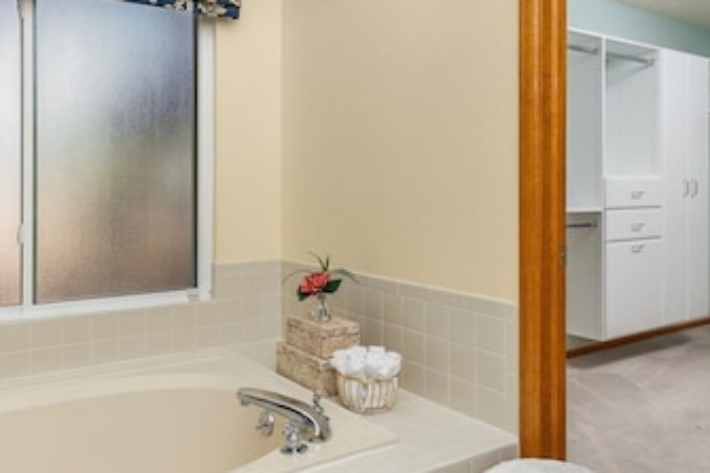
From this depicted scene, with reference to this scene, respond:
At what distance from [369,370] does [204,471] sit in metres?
0.72

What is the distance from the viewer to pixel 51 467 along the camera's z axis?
1.97m

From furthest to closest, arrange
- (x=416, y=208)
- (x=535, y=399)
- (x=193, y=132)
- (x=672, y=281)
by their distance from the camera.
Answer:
(x=672, y=281) > (x=193, y=132) > (x=416, y=208) > (x=535, y=399)

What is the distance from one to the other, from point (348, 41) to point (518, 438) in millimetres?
1447

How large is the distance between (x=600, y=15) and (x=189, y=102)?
3208 millimetres

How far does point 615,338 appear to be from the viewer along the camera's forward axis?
4.20m

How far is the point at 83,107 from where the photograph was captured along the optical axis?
2.25 metres

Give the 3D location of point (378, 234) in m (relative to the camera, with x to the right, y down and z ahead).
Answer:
(0.07, -0.01, 2.28)

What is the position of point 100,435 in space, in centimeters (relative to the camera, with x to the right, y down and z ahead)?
(-84, 65, 207)

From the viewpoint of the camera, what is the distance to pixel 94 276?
92.0 inches

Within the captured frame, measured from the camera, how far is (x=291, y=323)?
2.30 m

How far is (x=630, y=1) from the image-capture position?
4.57 metres

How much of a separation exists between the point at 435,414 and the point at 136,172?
4.59ft

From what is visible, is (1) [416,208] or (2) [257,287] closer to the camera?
(1) [416,208]

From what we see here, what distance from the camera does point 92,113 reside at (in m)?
2.28

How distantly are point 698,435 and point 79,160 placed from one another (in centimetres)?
281

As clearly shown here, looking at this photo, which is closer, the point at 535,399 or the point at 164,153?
the point at 535,399

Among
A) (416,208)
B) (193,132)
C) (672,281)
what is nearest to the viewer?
(416,208)

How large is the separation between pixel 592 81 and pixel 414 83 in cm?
208

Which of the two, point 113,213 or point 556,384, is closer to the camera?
point 556,384

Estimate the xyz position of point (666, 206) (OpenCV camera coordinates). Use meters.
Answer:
(1.94, -0.20, 4.25)

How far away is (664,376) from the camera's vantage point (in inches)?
151

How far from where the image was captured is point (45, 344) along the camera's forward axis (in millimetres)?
2178
